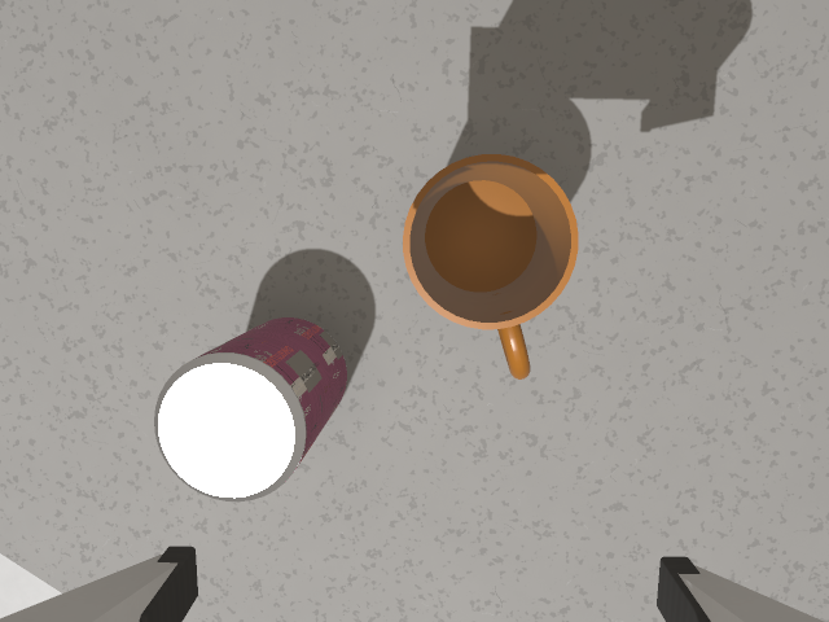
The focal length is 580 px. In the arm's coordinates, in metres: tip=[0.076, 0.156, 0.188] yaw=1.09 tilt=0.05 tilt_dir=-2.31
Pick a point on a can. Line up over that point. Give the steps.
Can: pixel (250, 408)
Going straight down, the gripper lands at: (450, 321)
Offset right in the image ≈ -0.090 m
Offset up in the image ≈ -0.023 m
Image right, in the arm's axes = (cos(yaw), sin(yaw)) = (cos(1.09), sin(1.09)) = (0.462, 0.887)
Image up, in the arm's axes = (-sin(yaw), cos(yaw)) = (-0.887, 0.462)
Move = offset right × image right + offset up × image up = -0.090 × (0.462, 0.887) + (-0.023) × (-0.887, 0.462) = (-0.021, -0.090) m
New position = tip + move = (0.076, 0.156) + (-0.021, -0.090) = (0.055, 0.066) m
Length of the move = √((-0.021)² + (-0.090)²) = 0.092 m
Lined up before moving (within 0.02 m)? 0.092 ≥ 0.02, so no
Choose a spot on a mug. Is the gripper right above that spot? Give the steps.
Mug: pixel (491, 246)
Going straight down, the gripper lands at: (450, 321)
Offset right in the image ≈ 0.024 m
Offset up in the image ≈ 0.047 m
Image right, in the arm's axes = (cos(yaw), sin(yaw)) = (cos(1.09), sin(1.09)) = (0.462, 0.887)
Image up, in the arm's axes = (-sin(yaw), cos(yaw)) = (-0.887, 0.462)
Move = offset right × image right + offset up × image up = 0.024 × (0.462, 0.887) + 0.047 × (-0.887, 0.462) = (-0.031, 0.043) m
New position = tip + move = (0.076, 0.156) + (-0.031, 0.043) = (0.045, 0.199) m
Length of the move = √((-0.031)² + 0.043²) = 0.053 m
Lined up (within 0.02 m)? 0.053 ≥ 0.02, so no
